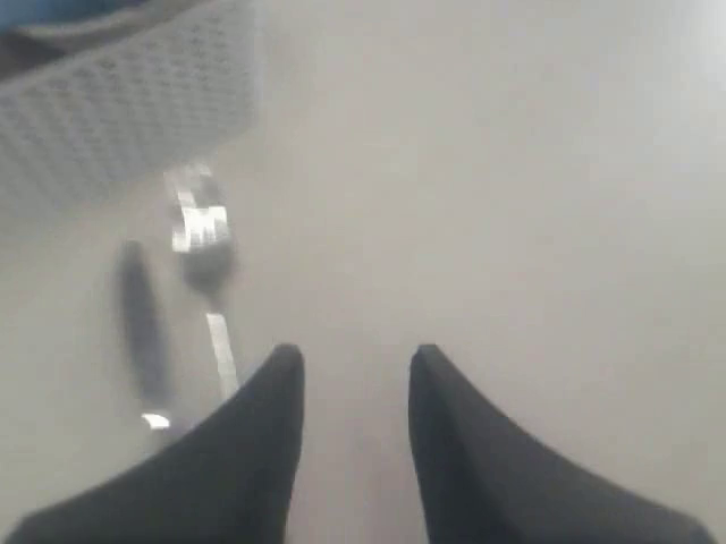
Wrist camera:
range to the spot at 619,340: 10.5 inches
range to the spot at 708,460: 9.6 inches
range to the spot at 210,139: 12.6 inches
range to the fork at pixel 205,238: 11.8 inches
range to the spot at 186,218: 12.2 inches
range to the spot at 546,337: 10.6 inches
